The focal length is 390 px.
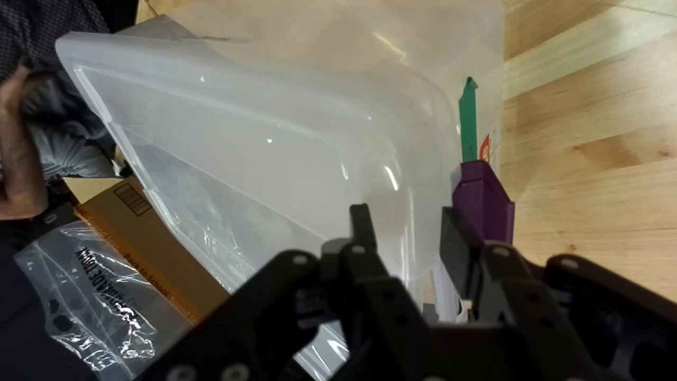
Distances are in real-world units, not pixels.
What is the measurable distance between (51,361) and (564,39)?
5.226 m

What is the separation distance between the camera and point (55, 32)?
79.0cm

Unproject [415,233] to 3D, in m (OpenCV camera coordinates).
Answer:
(0.034, 0.019, 0.171)

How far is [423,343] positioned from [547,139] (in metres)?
0.267

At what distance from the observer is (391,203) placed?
0.550 feet

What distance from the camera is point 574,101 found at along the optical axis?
0.263m

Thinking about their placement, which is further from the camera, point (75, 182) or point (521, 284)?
point (75, 182)

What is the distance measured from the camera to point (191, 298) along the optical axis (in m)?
0.777

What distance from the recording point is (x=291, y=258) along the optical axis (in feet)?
0.383

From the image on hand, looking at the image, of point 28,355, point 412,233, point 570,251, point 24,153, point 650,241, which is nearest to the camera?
point 412,233

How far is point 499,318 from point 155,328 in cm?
91.9

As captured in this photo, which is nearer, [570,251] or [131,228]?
[570,251]

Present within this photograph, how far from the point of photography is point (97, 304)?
80.2 cm

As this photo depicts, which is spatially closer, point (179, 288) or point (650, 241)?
point (650, 241)

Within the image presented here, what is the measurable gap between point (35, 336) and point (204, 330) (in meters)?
5.290

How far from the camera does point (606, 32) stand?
0.224 m

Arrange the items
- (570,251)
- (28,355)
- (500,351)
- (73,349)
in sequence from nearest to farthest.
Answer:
1. (500,351)
2. (570,251)
3. (73,349)
4. (28,355)

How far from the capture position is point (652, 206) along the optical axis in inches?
10.75

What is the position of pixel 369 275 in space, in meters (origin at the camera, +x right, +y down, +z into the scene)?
(0.009, 0.024, 0.108)

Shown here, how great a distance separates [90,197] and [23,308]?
176.85 inches

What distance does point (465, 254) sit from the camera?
14.4cm

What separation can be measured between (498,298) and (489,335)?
16mm

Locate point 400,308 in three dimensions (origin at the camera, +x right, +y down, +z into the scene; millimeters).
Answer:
(14, 28, 91)
